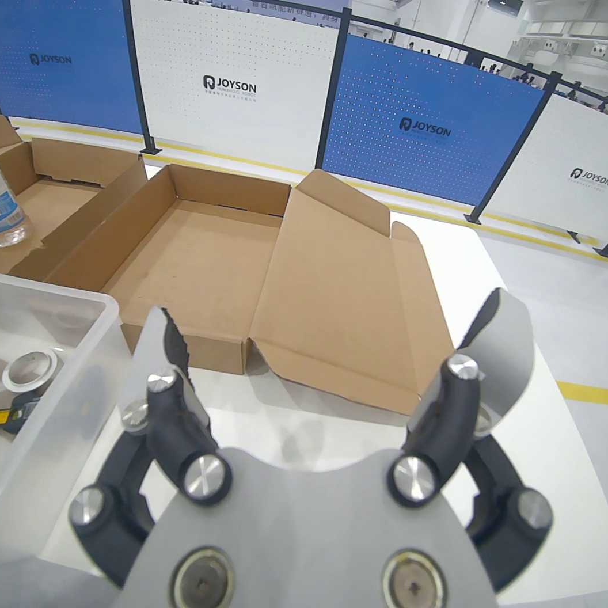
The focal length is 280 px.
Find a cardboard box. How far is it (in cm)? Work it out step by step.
Location: (337, 300)
Edge pixels: (86, 230), (440, 309)
Apparent size = sqrt((440 - 86)^2 + (309 - 230)^2) = 363 px
Physical size: about 48.6 cm
Distance = focal length * physical size / apparent size = 280 * 48.6 / 363 = 37.5 cm
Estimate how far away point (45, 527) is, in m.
0.179
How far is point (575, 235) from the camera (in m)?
2.543
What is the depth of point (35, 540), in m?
0.169
